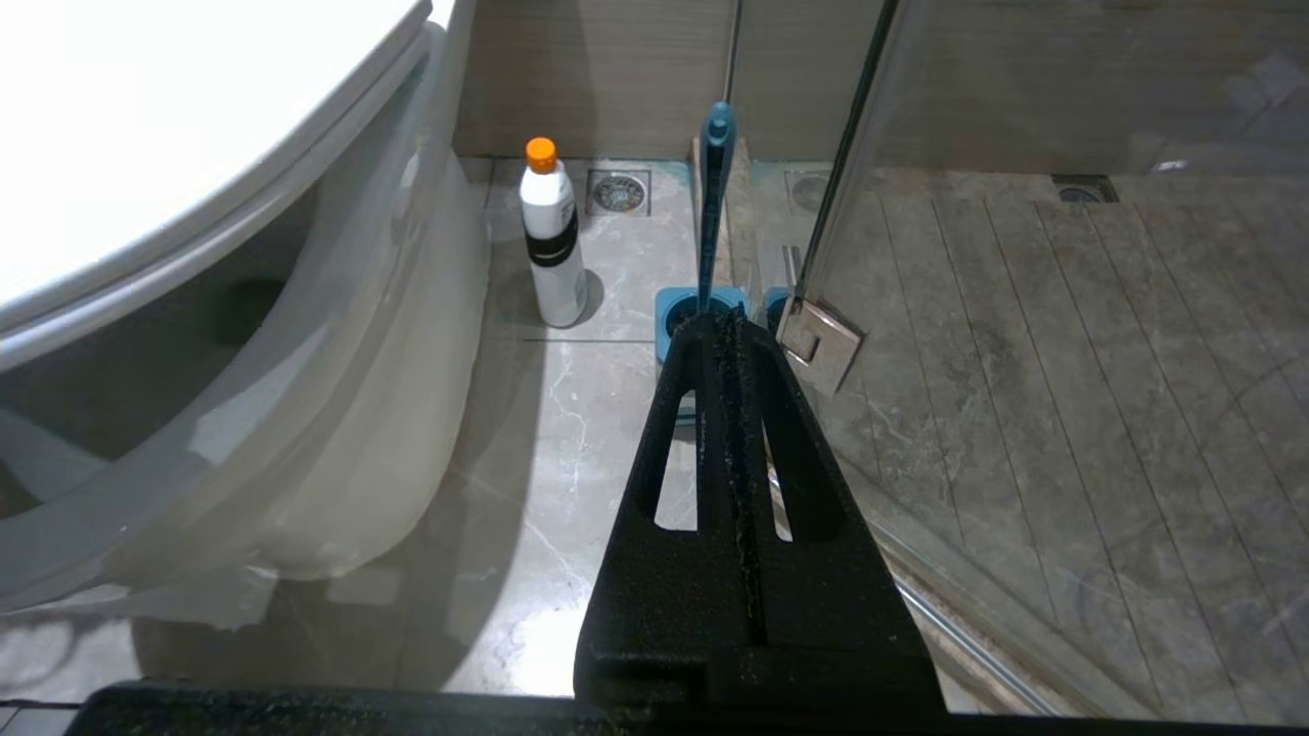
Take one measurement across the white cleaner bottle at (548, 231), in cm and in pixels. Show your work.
Real span ≈ 5.5 cm
Endpoints: (527, 235), (576, 228)
Span in pixels = √((576 - 527)² + (235 - 228)²) = 49 px
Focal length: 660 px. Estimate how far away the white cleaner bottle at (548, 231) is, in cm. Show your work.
Depth = focal length × real span / span in pixels = 660 × 5.5 / 49 = 74.1 cm
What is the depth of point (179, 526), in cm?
35.1
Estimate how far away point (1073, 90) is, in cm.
30.5
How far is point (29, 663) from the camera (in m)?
0.652
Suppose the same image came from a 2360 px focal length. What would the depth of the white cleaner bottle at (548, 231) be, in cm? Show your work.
Depth = focal length × real span / span in pixels = 2360 × 5.5 / 49 = 264.9 cm
